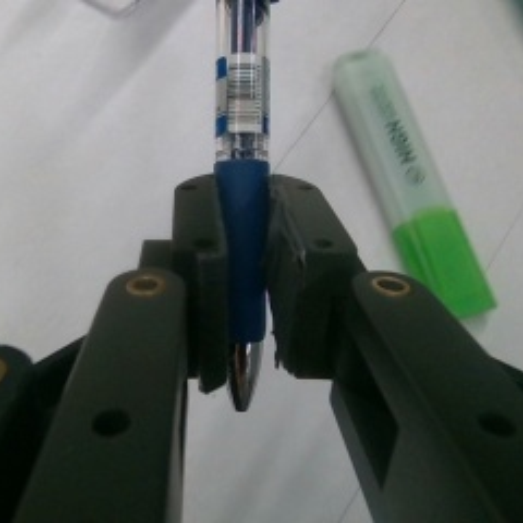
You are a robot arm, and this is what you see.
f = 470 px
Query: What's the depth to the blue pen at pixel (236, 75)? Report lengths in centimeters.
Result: 9.0 centimeters
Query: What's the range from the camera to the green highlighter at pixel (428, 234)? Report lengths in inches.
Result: 6.8 inches
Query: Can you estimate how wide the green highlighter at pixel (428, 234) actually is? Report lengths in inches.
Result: 0.9 inches
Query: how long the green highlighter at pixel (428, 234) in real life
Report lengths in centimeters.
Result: 11.6 centimeters
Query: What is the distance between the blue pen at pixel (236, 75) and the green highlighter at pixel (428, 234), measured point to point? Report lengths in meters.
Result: 0.114 meters
